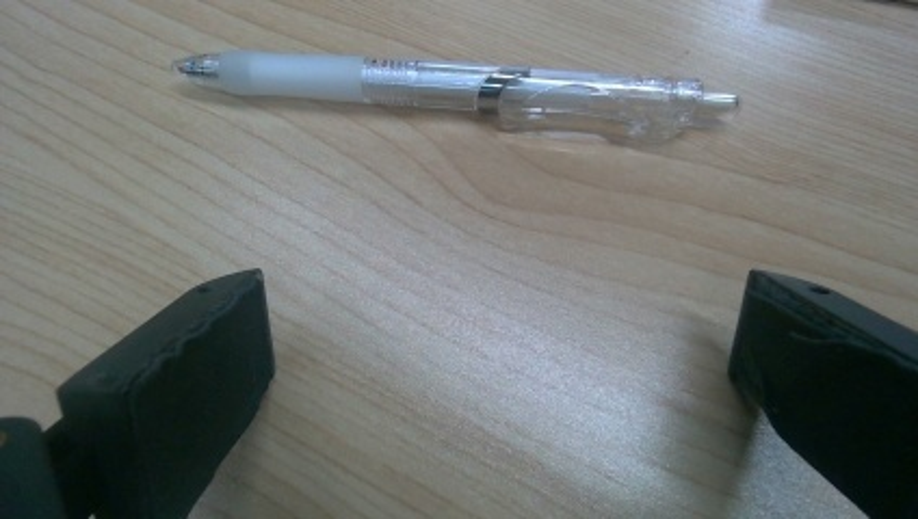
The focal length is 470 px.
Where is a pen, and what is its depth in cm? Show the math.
Position in the image: (635, 109)
Endpoints: (182, 75), (721, 114)
Apparent size = sqrt((721 - 182)^2 + (114 - 75)^2) = 540 px
Real size: about 14.5 cm
Distance from the camera = focal length * real size / apparent size = 470 * 14.5 / 540 = 12.6 cm
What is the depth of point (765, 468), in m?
0.089
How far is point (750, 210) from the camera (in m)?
0.114
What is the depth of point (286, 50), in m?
0.140
